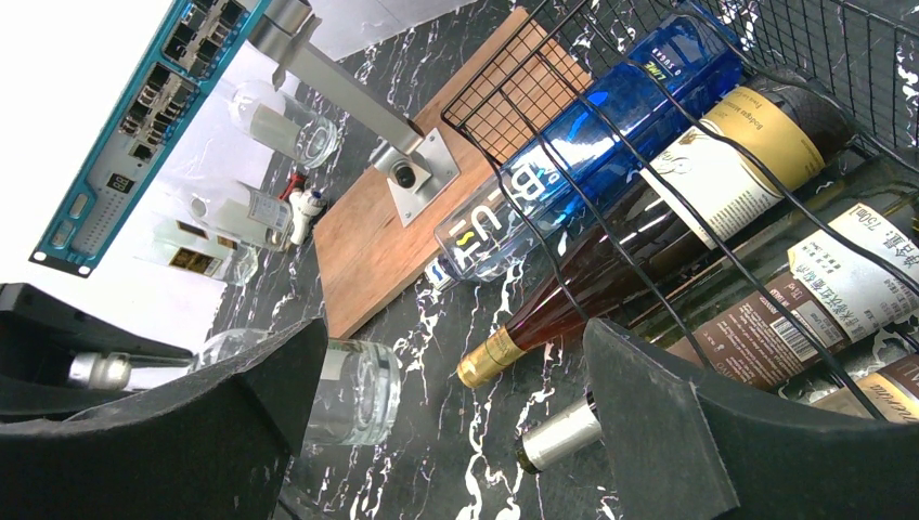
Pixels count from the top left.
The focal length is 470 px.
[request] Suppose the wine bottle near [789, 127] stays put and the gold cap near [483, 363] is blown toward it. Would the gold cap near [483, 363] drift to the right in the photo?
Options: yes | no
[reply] yes
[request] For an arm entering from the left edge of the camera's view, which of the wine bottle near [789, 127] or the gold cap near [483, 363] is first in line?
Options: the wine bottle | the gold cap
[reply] the gold cap
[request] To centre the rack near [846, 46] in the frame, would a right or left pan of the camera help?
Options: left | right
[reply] right
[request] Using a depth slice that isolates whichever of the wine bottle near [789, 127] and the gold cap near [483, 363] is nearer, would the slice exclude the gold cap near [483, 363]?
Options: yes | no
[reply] yes
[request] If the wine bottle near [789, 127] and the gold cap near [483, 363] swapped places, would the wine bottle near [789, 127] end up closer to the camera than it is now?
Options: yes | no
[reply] no
